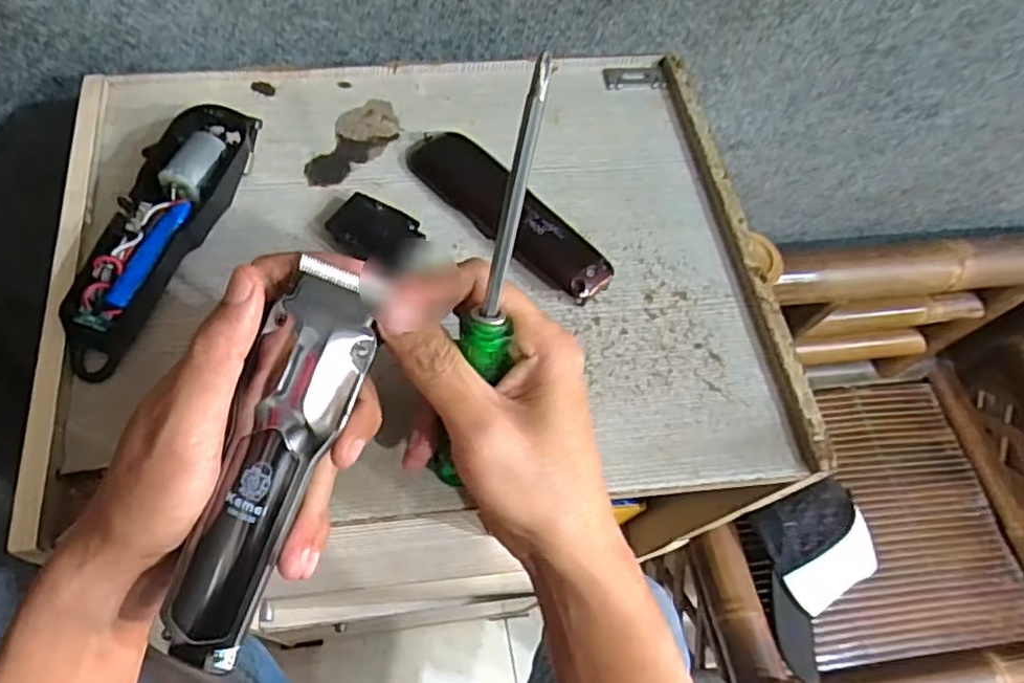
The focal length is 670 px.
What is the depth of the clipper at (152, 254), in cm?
37.3
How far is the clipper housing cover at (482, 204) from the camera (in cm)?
40.2
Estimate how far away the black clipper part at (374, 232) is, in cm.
38.8
